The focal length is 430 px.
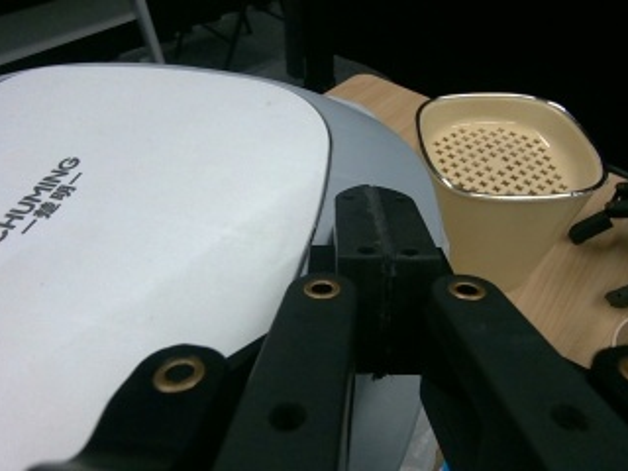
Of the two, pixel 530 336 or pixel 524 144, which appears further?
pixel 524 144

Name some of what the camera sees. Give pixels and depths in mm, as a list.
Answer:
- white lid panel [103,244]: 122 mm

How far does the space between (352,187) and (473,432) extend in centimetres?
8.1

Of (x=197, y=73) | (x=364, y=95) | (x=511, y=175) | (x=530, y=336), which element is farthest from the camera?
(x=364, y=95)

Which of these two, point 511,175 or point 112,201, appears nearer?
point 112,201

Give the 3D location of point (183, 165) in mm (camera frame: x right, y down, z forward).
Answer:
(-43, -23, 143)

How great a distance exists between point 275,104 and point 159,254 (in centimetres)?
7.7

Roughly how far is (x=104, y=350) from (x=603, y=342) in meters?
0.40

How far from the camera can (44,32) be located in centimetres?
165.6

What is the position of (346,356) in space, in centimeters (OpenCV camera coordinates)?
(0.5, 1.7, 6.0)

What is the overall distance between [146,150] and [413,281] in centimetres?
10.8

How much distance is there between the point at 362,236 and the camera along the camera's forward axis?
91 millimetres

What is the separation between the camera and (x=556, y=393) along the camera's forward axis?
5.1 cm

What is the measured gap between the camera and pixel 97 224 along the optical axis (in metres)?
0.13

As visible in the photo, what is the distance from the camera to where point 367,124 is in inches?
6.50

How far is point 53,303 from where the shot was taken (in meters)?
0.11

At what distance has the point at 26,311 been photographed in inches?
4.29

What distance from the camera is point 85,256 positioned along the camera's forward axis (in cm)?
11.9
